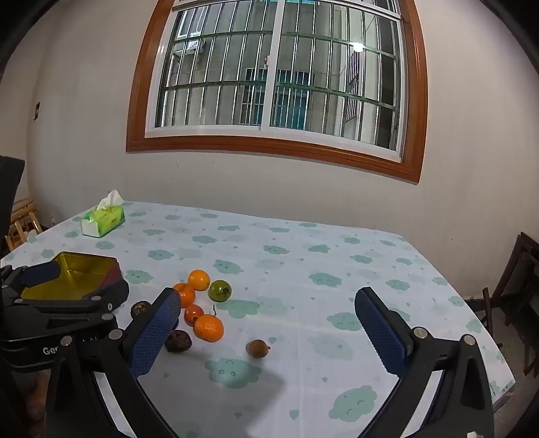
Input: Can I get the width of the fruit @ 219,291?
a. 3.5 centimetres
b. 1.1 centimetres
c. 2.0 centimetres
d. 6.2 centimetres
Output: a. 3.5 centimetres
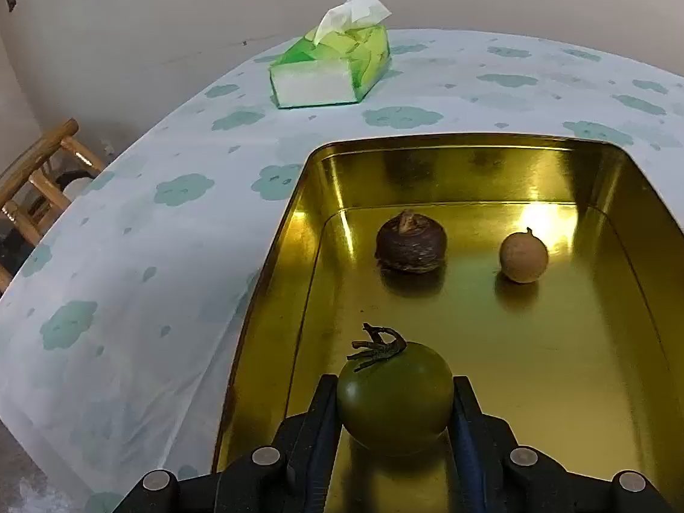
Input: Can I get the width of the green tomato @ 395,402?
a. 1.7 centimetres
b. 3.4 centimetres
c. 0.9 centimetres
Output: b. 3.4 centimetres
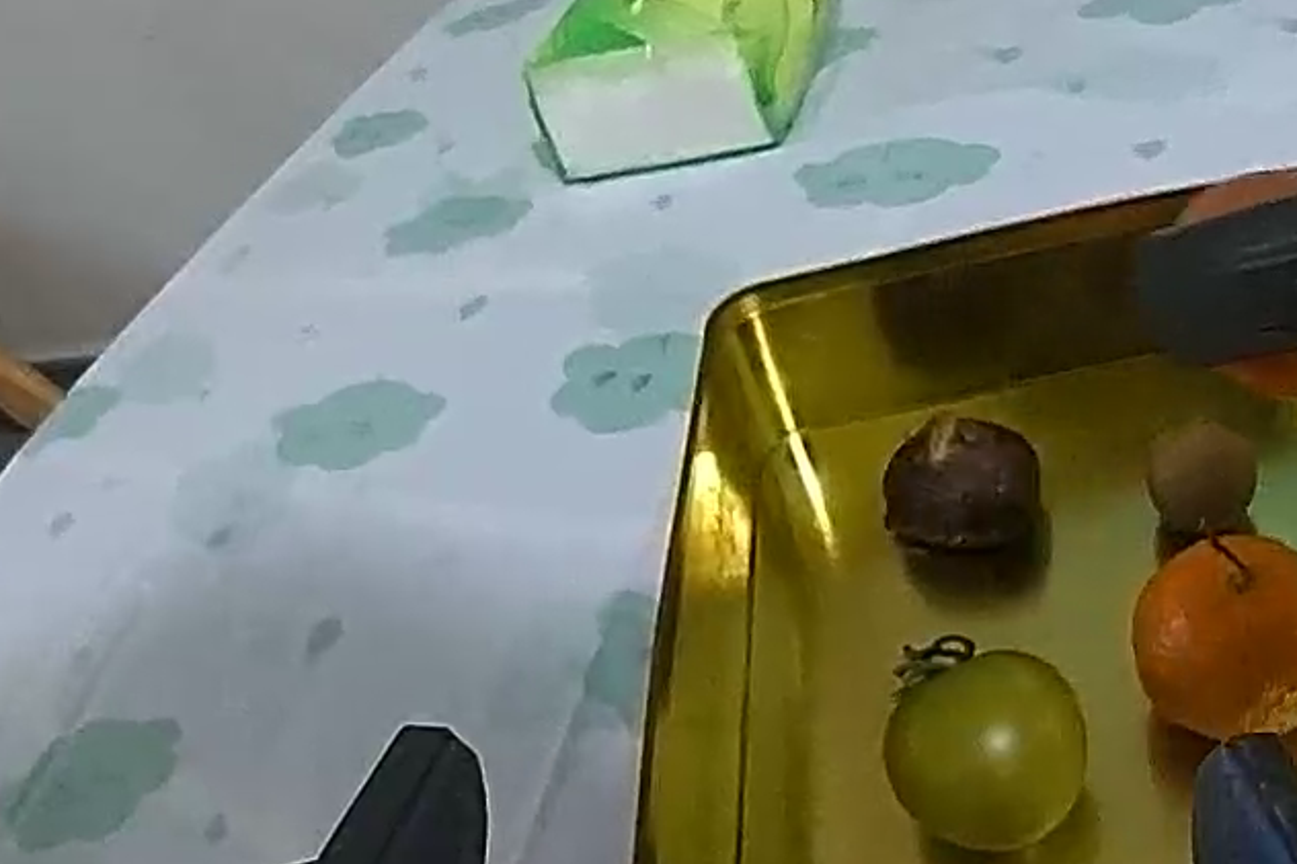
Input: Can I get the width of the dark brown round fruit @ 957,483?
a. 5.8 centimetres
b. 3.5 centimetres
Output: b. 3.5 centimetres
